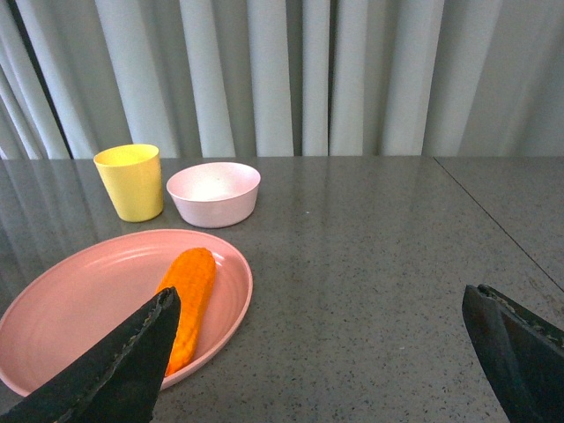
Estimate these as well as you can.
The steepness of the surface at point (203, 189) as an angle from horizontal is 71°.
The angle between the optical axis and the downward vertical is 61°.
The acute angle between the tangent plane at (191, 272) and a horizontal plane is 14°.
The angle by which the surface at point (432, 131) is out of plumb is 3°.
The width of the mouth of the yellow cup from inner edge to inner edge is 2.6 inches.
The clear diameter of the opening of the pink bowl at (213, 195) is 4.6 inches.
